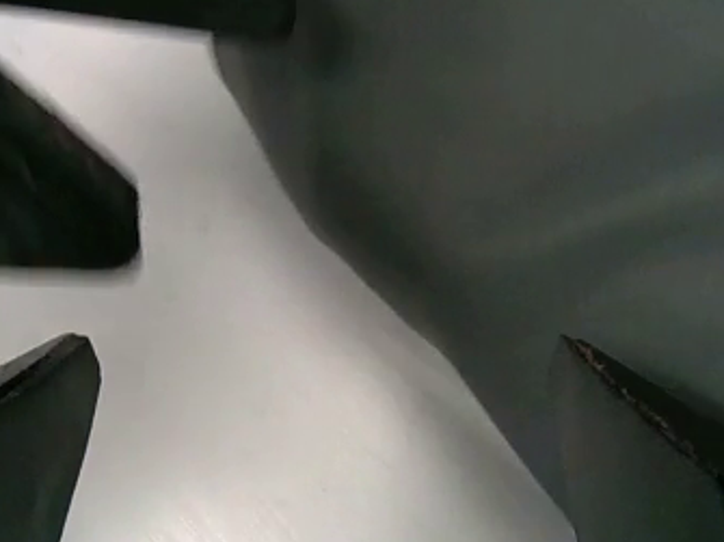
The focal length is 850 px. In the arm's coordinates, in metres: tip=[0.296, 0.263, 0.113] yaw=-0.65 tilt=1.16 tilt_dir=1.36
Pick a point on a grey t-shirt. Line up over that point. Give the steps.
Grey t-shirt: pixel (655, 74)
Going straight down, the gripper lands at: (591, 356)
Offset right in the image ~ 0.024 m
Offset up in the image ~ 0.067 m
Image right, in the arm's axes = (cos(yaw), sin(yaw)) = (cos(-0.65), sin(-0.65)) = (0.796, -0.605)
Image up, in the arm's axes = (-sin(yaw), cos(yaw)) = (0.605, 0.796)
Move = offset right * image right + offset up * image up = 0.024 * (0.796, -0.605) + 0.067 * (0.605, 0.796) = (0.060, 0.039) m
New position = tip + move = (0.296, 0.263) + (0.060, 0.039) = (0.356, 0.302) m
Distance to move = sqrt(0.060**2 + 0.039**2) = 0.072 m
Lined up already (within 0.02 m)? 0.072 >= 0.02, so no
